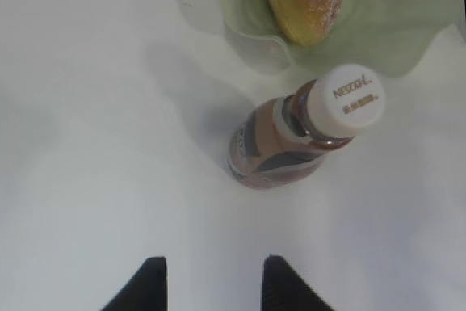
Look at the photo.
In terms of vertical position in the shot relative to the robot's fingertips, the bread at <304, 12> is further up.
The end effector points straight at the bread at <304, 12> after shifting 7 cm right and 8 cm up.
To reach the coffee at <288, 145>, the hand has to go right.
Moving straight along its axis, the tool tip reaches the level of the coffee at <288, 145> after 12 cm.
